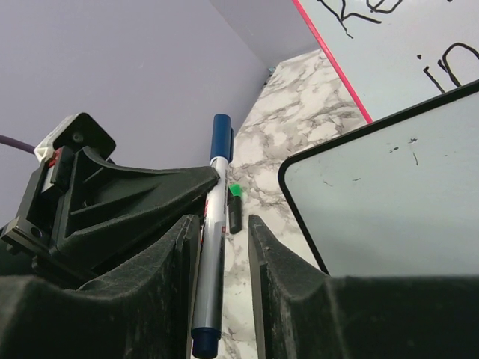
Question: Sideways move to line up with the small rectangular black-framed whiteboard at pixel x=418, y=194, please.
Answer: Right by 12.2 centimetres.

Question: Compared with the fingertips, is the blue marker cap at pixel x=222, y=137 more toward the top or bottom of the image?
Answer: Top.

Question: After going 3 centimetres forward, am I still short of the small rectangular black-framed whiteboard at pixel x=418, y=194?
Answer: Yes.

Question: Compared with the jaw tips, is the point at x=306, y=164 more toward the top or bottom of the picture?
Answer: Top.

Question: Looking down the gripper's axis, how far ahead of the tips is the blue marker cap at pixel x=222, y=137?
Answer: 5.9 centimetres.

